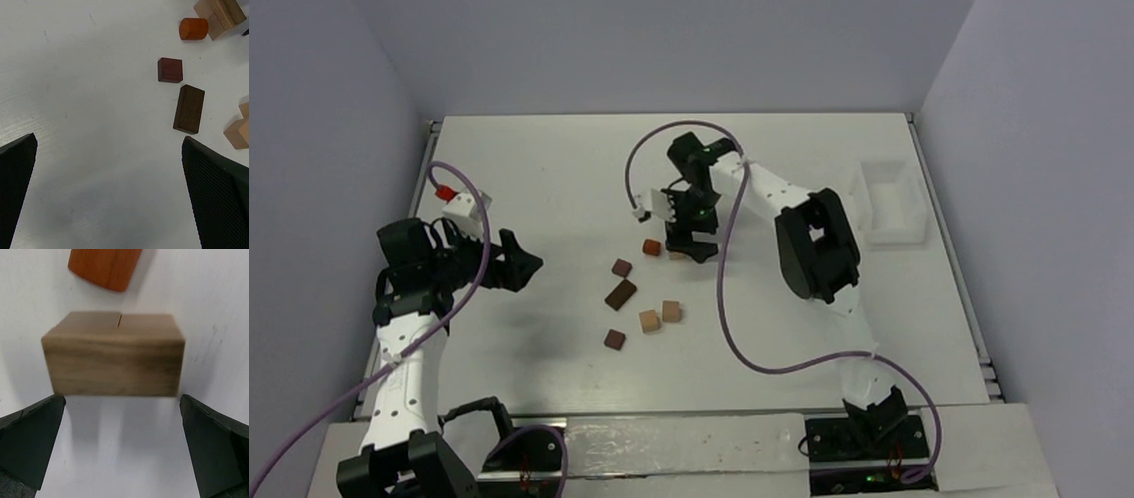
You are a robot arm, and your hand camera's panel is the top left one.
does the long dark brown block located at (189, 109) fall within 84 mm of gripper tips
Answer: no
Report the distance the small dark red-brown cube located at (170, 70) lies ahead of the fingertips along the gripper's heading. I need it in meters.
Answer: Something like 0.169 m.
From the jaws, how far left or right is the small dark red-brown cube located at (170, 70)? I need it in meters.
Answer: Estimate: 0.073 m to the right.
